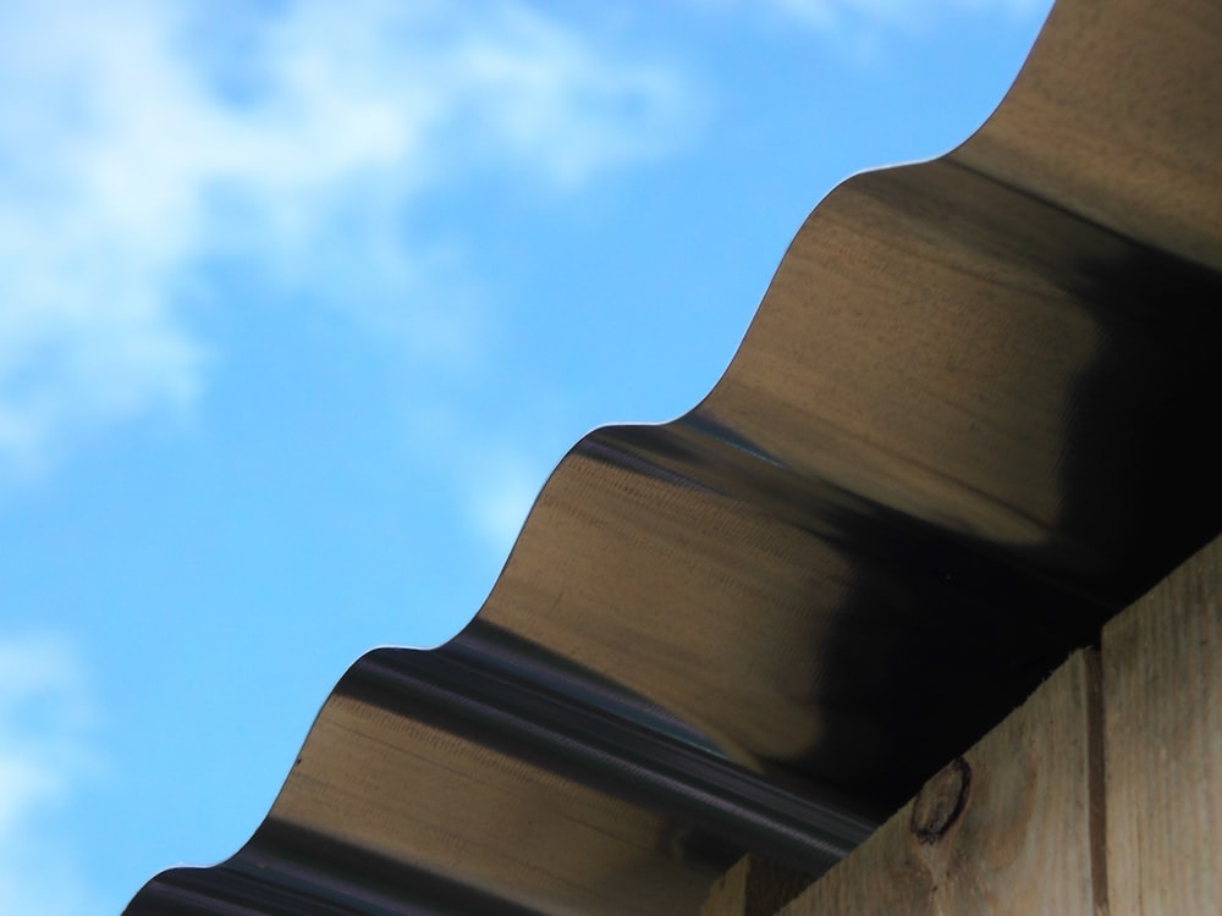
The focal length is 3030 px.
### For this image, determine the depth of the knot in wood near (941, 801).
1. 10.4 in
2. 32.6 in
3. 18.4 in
2

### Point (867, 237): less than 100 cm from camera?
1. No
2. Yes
2

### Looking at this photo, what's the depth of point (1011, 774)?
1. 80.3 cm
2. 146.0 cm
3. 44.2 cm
1

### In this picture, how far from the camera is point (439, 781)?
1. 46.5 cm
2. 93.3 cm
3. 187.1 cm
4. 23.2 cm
2

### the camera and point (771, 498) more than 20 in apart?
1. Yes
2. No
1

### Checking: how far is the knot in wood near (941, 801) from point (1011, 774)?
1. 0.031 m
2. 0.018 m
1

